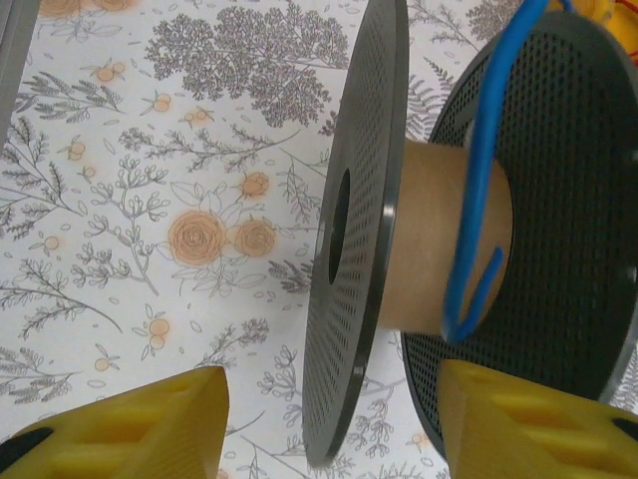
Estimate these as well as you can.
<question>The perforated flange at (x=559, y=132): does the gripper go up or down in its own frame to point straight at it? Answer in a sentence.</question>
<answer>In the gripper's own frame, pointing straight at the perforated flange at (x=559, y=132) requires the gripper to move up.</answer>
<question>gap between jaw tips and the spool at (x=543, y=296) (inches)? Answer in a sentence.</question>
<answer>From the end effector fingertips to the spool at (x=543, y=296) it is 2.9in.</answer>
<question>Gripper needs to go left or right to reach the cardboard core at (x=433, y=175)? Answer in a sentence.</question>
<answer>Relative to my fingers, the cardboard core at (x=433, y=175) is on my right.</answer>
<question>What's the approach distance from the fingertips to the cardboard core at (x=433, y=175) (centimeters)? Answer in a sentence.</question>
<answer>The axial distance from the jaws to the cardboard core at (x=433, y=175) is 6.8cm.</answer>
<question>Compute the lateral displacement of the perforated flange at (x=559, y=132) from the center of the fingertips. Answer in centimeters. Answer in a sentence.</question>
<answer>Centering the tool tip on the perforated flange at (x=559, y=132) calls for a sideways translation of 7.3cm right.</answer>
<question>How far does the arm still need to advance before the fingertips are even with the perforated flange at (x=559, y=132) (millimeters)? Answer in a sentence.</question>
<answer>Measured along the approach axis, the fingertips are short of the perforated flange at (x=559, y=132) by 55mm.</answer>
